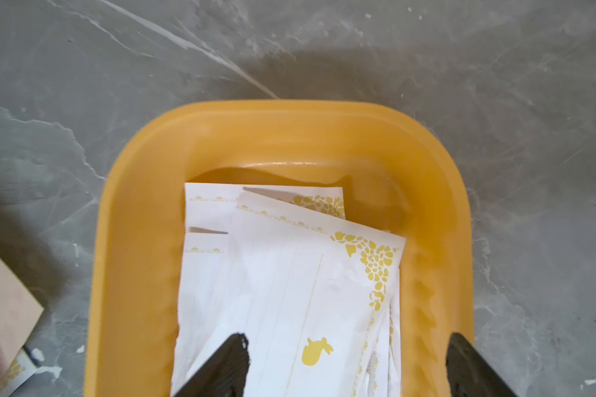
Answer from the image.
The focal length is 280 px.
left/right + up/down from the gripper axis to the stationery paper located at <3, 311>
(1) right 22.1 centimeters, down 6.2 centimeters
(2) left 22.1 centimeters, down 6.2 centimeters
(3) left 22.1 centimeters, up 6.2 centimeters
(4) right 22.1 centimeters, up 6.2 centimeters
2
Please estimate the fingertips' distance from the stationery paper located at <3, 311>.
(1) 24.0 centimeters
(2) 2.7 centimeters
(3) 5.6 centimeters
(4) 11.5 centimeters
1
